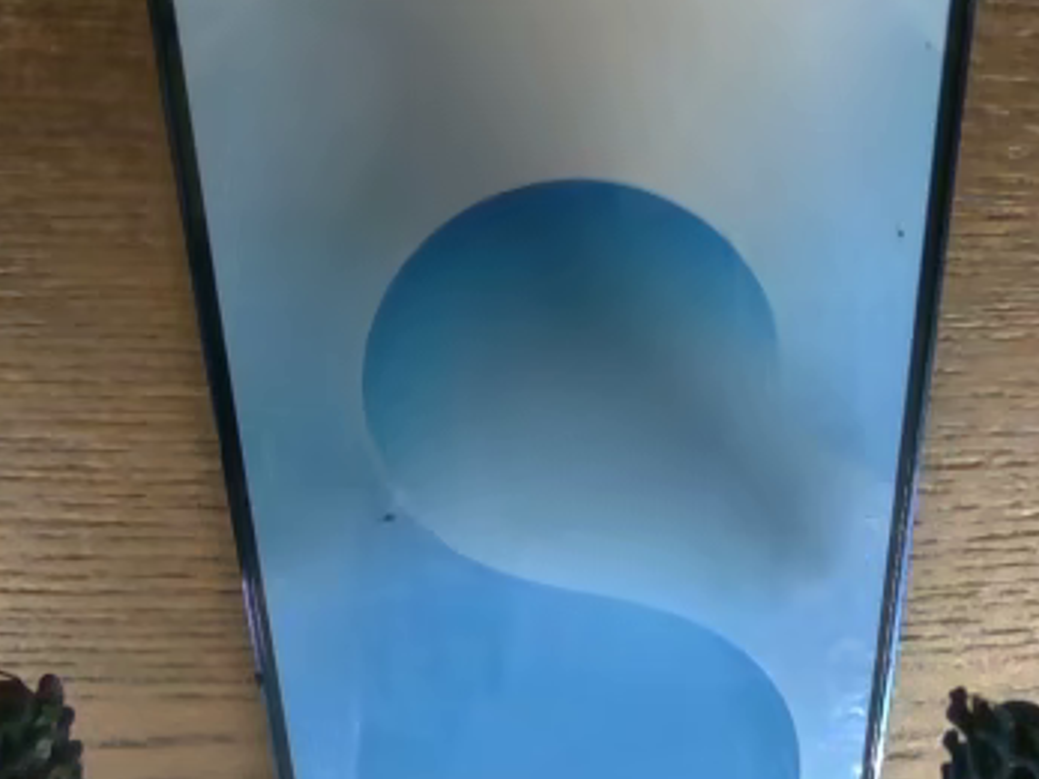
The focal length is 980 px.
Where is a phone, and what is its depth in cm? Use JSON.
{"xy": [567, 88], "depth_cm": 9.2}
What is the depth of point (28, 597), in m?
0.119
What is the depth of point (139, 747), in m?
0.128
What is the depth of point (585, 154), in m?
0.094
